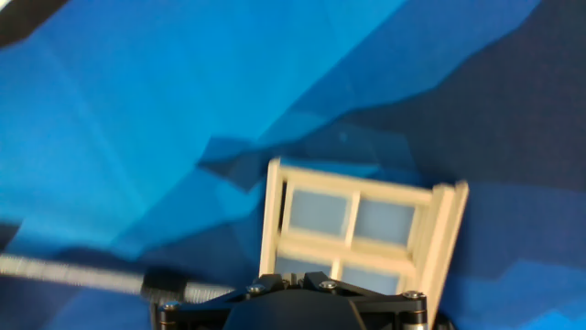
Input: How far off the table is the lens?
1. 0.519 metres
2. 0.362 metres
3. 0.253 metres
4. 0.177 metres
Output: 2. 0.362 metres
